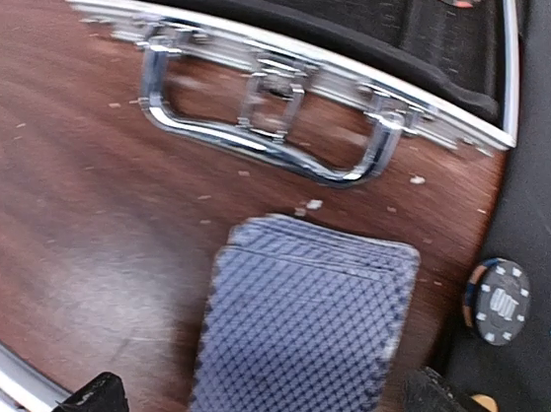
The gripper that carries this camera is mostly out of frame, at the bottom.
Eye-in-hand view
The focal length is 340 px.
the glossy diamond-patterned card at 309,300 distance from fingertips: 34mm
